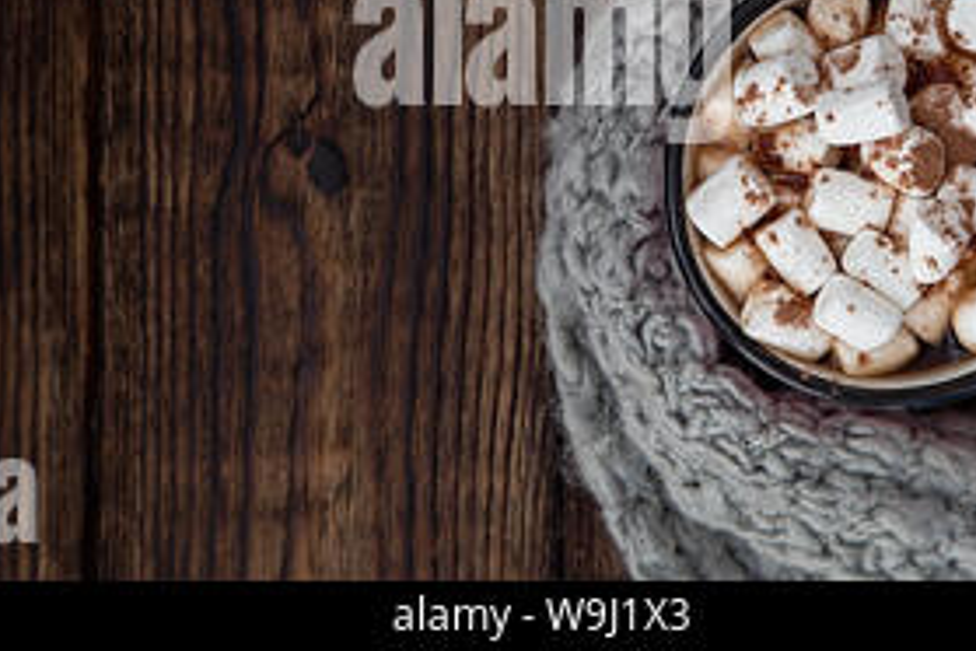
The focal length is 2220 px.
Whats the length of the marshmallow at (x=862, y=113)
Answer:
1.8 cm.
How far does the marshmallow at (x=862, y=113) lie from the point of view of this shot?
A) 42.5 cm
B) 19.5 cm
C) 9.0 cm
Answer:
A) 42.5 cm
